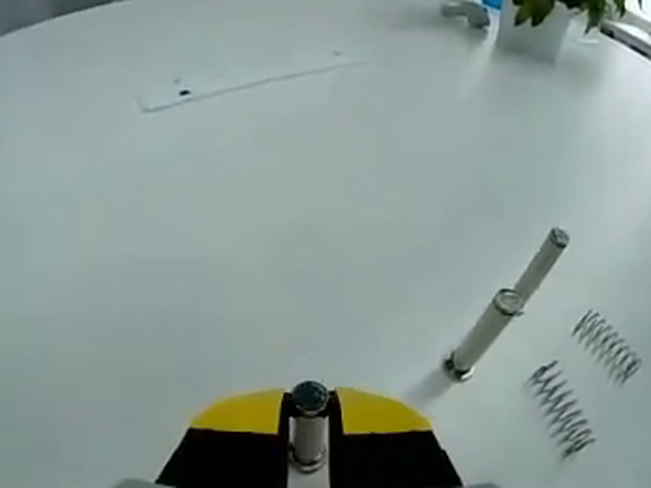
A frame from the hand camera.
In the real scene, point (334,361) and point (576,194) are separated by 0.279 m, point to point.
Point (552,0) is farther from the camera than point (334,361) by 0.339 m.
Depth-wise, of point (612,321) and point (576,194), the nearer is point (612,321).
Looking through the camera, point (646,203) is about 0.319 m away.
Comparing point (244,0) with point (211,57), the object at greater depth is point (244,0).
